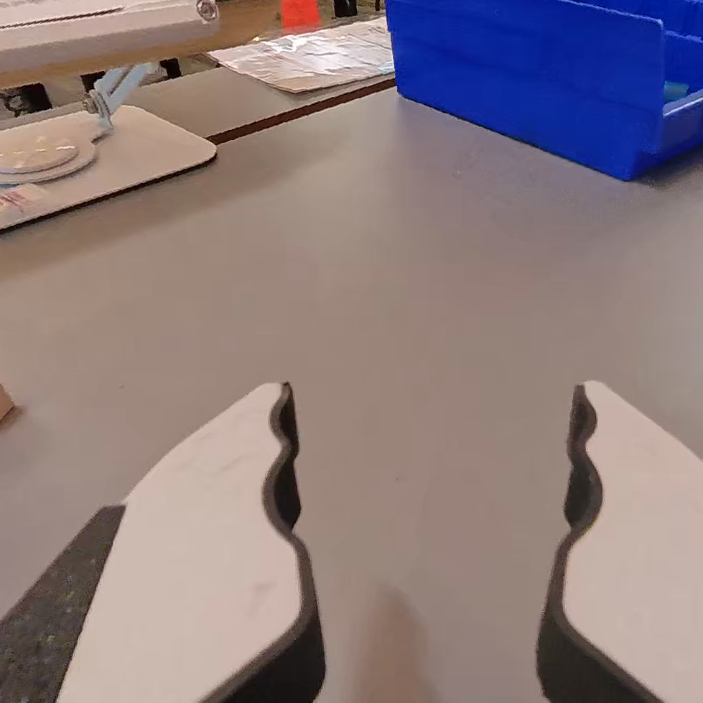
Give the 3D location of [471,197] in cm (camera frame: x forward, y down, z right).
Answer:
(42.3, -10.7, 9.1)

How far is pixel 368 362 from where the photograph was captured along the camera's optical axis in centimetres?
29.0

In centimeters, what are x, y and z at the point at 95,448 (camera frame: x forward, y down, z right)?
(26.0, 4.4, -10.4)

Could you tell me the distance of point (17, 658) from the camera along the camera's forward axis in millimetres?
69

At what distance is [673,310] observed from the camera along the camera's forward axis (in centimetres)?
30.1

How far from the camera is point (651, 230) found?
0.371 metres

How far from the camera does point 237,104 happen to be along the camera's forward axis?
60.0cm

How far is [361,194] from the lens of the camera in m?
0.436

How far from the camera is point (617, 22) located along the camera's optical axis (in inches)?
14.94

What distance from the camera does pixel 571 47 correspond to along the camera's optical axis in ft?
1.362

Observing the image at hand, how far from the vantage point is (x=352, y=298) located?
13.18 inches
